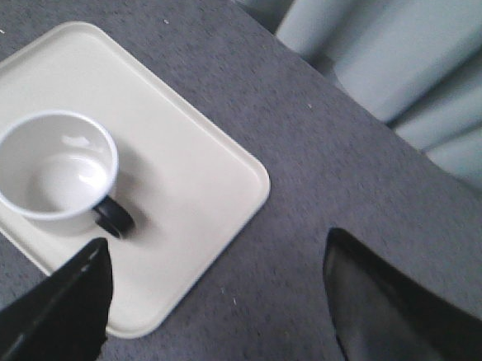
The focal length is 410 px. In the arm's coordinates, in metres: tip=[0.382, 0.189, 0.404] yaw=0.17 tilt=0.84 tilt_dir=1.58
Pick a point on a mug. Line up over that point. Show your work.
Mug: at (54, 163)
Going straight down, the gripper lands at: (170, 329)
Error right in the picture ≈ -0.121 m
Error up in the picture ≈ 0.149 m
Picture right, in the arm's axes = (cos(yaw), sin(yaw)) = (cos(0.17), sin(0.17)) = (0.986, 0.169)
Picture up, in the arm's axes = (-sin(yaw), cos(yaw)) = (-0.169, 0.986)
Move = error right × picture right + error up × picture up = -0.121 × (0.986, 0.169) + 0.149 × (-0.169, 0.986) = (-0.144, 0.126) m
New position = tip + move = (0.382, 0.189) + (-0.144, 0.126) = (0.238, 0.315) m
Length of the move = √((-0.144)² + 0.126²) = 0.191 m
Already lined up (within 0.02 m)? 0.191 ≥ 0.02, so no
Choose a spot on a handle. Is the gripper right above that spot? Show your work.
Handle: at (114, 220)
Going straight down, the gripper lands at: (170, 329)
Error right in the picture ≈ -0.052 m
Error up in the picture ≈ 0.076 m
Picture right, in the arm's axes = (cos(yaw), sin(yaw)) = (cos(0.17), sin(0.17)) = (0.986, 0.169)
Picture up, in the arm's axes = (-sin(yaw), cos(yaw)) = (-0.169, 0.986)
Move = error right × picture right + error up × picture up = -0.052 × (0.986, 0.169) + 0.076 × (-0.169, 0.986) = (-0.064, 0.066) m
New position = tip + move = (0.382, 0.189) + (-0.064, 0.066) = (0.318, 0.255) m
Length of the move = √((-0.064)² + 0.066²) = 0.092 m
Lined up (within 0.02 m)? 0.092 ≥ 0.02, so no
